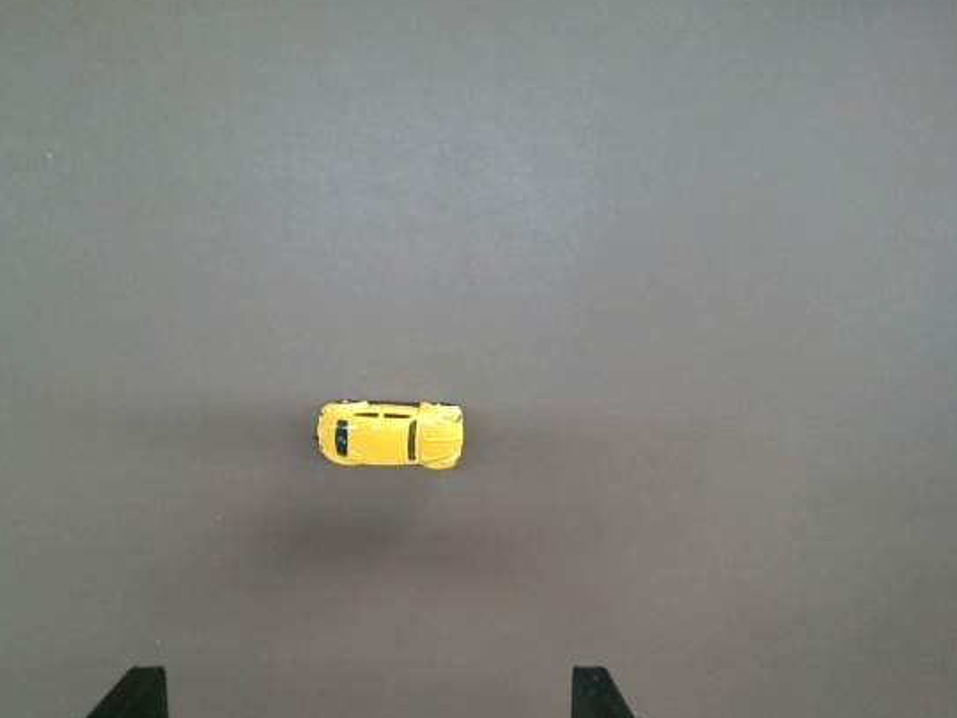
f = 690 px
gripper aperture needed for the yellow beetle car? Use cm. ~4.3 cm
